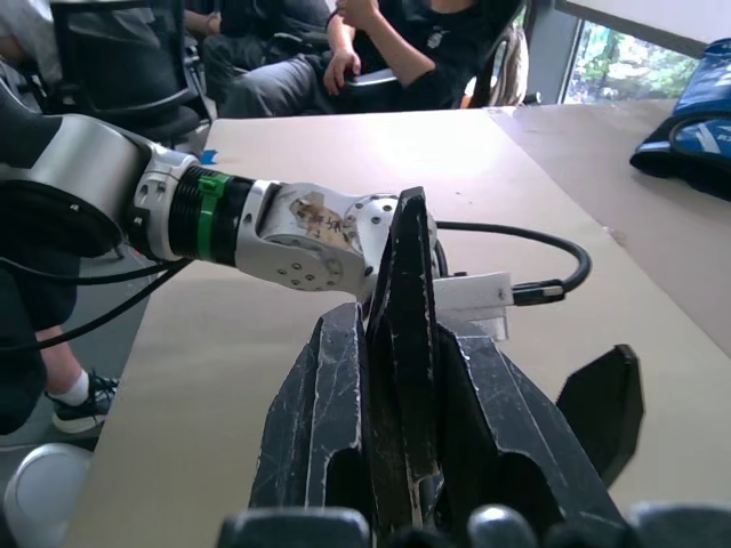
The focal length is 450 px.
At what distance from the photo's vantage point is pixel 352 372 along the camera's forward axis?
0.069m

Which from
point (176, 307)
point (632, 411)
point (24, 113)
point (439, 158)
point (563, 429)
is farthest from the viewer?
point (439, 158)

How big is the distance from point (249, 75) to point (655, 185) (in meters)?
0.868

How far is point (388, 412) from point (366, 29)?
1.226 metres

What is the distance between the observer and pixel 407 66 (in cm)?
114.5

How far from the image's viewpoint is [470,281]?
0.165m

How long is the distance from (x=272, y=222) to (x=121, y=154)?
90 millimetres

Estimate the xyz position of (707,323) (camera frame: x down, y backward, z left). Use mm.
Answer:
(36, -316, -239)

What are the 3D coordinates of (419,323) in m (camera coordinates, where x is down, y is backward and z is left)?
(0.009, -0.076, -0.009)

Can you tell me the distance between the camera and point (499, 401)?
6.5 centimetres

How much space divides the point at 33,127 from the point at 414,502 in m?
0.253

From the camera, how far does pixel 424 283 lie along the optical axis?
0.077m

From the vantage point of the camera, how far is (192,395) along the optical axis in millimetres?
273

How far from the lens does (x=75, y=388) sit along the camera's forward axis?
36.77 inches

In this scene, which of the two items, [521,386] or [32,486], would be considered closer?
[521,386]

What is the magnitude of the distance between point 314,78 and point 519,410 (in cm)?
129.7

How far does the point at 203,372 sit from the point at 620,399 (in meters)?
0.245

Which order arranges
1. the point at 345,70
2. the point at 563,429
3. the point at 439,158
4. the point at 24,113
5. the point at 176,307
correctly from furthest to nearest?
the point at 345,70
the point at 439,158
the point at 176,307
the point at 24,113
the point at 563,429

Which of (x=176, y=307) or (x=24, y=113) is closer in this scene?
(x=24, y=113)

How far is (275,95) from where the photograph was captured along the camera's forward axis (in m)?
1.059

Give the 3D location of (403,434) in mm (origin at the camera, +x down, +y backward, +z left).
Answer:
(28, -78, -6)

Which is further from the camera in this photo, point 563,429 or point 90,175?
point 90,175

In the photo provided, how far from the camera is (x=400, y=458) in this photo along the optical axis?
0.262 ft
